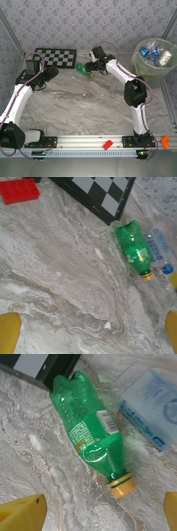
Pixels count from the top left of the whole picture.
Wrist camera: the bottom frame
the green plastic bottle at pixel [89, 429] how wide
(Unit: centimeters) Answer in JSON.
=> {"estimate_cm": 5.5}
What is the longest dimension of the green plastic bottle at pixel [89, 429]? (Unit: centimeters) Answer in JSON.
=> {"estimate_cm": 15.8}
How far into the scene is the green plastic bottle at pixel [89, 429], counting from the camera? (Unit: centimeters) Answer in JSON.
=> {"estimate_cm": 16.1}
